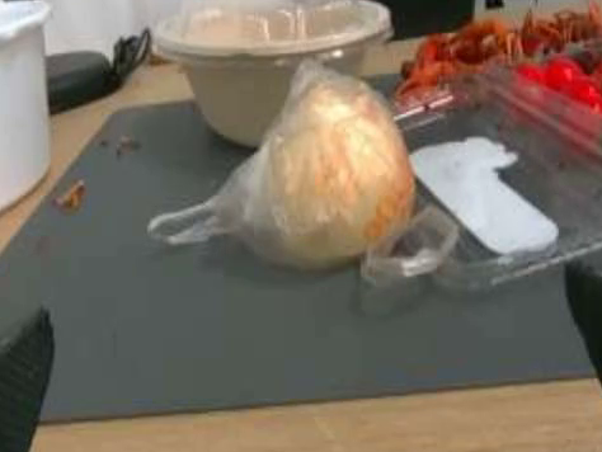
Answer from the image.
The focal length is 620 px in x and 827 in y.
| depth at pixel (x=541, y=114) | 0.372 meters |
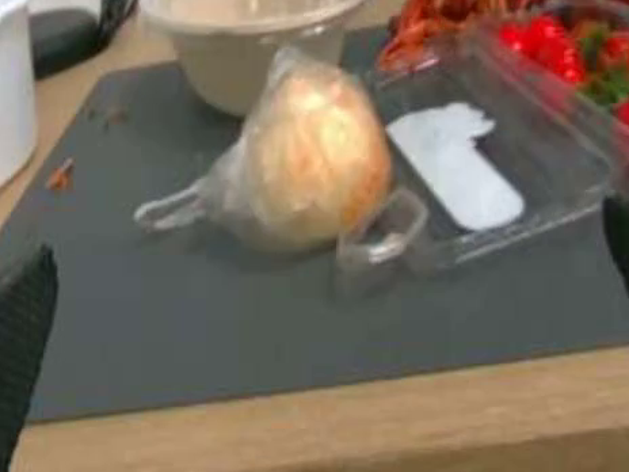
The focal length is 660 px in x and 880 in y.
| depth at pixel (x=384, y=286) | 0.298 meters |
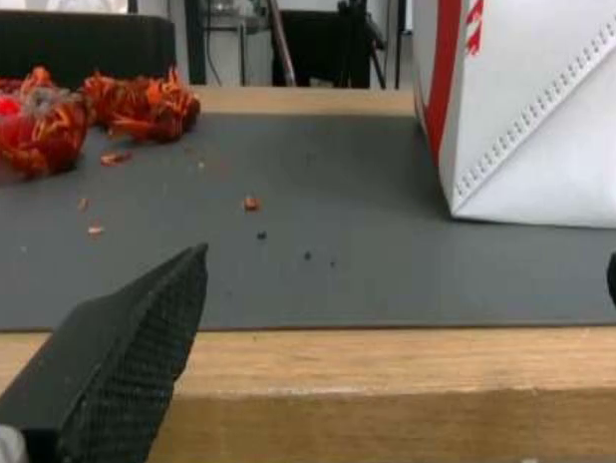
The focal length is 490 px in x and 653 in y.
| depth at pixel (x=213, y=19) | 1.837 meters |
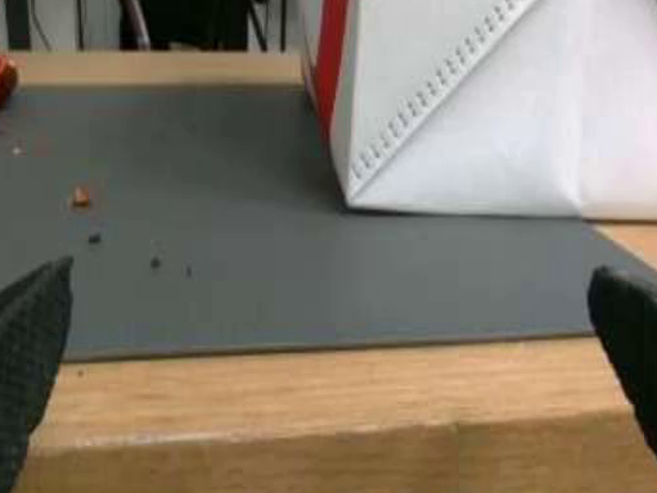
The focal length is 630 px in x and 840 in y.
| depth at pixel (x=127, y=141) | 0.345 meters |
